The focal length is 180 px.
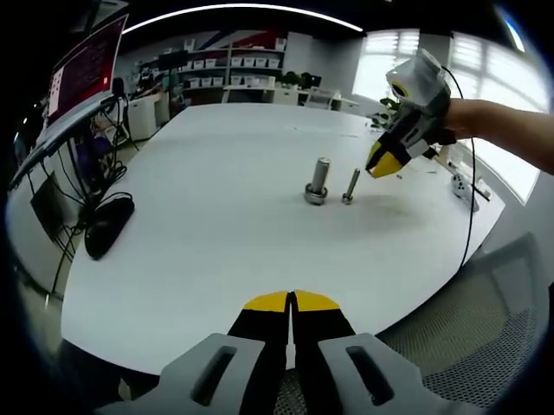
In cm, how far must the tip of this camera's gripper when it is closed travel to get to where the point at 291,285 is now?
5.7

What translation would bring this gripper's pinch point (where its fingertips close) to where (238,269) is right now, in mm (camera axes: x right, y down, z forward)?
(-49, 11, 57)

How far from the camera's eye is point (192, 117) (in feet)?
2.092

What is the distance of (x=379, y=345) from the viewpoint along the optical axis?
0.050 m

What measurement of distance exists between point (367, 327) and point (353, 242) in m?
0.113

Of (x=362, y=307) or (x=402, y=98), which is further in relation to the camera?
(x=402, y=98)

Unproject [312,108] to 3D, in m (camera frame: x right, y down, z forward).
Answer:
(0.156, -0.640, 1.016)

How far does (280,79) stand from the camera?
3.096 m

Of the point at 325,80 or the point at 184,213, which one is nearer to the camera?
the point at 184,213

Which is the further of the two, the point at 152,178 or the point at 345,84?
the point at 345,84

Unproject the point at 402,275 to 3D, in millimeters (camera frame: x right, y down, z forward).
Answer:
(149, 84, 194)

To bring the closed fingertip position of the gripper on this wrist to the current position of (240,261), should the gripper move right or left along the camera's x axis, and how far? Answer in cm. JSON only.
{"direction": "left", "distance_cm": 4.8}

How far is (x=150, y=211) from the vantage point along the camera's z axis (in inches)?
8.67

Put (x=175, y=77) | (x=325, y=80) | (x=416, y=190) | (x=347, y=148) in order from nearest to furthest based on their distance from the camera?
(x=416, y=190) < (x=347, y=148) < (x=175, y=77) < (x=325, y=80)

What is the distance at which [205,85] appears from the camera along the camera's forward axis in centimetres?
420.3

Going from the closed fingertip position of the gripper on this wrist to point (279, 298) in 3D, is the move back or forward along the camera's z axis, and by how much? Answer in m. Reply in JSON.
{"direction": "back", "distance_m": 0.029}

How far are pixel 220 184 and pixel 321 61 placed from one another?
6.201 meters

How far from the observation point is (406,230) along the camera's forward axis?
261 mm

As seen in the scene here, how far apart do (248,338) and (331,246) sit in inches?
6.82

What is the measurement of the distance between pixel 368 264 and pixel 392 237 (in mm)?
78

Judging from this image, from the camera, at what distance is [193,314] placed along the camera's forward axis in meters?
0.135

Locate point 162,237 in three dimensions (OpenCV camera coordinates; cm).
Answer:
(-15.8, 3.4, 19.2)

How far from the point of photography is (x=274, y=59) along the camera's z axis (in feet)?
13.577

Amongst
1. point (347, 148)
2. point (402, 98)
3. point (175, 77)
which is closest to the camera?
point (402, 98)

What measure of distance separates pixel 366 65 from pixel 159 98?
504.2 cm

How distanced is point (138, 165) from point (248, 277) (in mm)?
378

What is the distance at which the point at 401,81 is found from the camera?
151 mm
